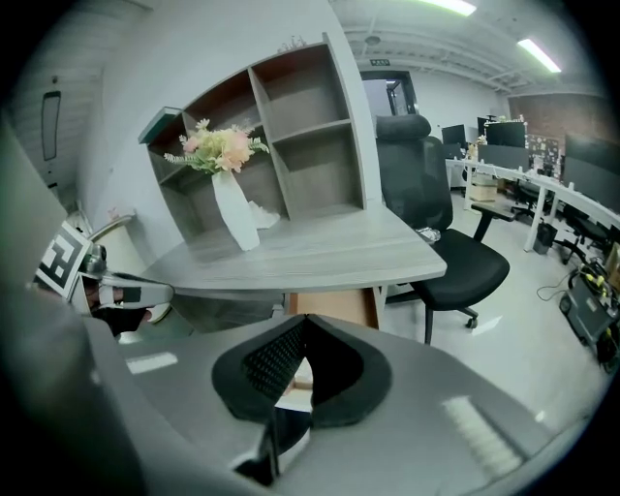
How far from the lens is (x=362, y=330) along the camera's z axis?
78mm

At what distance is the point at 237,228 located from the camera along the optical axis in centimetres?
34.3

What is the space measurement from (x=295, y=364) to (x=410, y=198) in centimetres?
92.0

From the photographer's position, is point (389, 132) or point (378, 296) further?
point (389, 132)

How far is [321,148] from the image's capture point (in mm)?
483

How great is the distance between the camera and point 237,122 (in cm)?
44.9

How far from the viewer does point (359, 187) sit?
44.6 cm

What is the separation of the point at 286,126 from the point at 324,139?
0.15 meters

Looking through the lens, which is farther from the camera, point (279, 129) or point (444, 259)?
point (444, 259)

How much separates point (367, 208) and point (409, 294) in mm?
644

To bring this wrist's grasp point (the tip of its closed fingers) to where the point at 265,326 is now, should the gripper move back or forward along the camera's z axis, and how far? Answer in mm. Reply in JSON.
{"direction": "back", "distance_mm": 23}

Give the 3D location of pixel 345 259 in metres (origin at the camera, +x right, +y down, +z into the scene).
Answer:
(0.065, 0.024, 0.254)

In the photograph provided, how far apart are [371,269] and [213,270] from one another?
35.7 centimetres

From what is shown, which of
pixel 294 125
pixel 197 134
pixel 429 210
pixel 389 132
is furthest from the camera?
pixel 429 210

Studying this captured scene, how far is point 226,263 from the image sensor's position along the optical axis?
34.8cm

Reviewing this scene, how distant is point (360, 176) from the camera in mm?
410

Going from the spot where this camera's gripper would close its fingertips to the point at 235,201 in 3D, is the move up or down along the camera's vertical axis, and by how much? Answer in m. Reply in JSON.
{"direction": "up", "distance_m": 0.156}

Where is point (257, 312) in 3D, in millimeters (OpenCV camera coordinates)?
(-275, 358, 723)

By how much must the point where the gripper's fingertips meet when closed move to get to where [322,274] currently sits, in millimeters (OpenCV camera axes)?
(29, -6, 127)

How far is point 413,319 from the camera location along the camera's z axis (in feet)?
2.35

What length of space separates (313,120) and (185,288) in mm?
650

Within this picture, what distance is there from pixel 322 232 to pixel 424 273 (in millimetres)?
251

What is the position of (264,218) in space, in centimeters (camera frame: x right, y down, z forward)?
(-15.5, -9.7, 50.7)

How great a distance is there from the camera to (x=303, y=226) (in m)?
0.44

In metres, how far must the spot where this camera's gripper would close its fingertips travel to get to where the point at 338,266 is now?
0.15

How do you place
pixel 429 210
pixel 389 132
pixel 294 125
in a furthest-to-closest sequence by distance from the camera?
1. pixel 429 210
2. pixel 389 132
3. pixel 294 125

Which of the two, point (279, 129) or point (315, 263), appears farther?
point (279, 129)
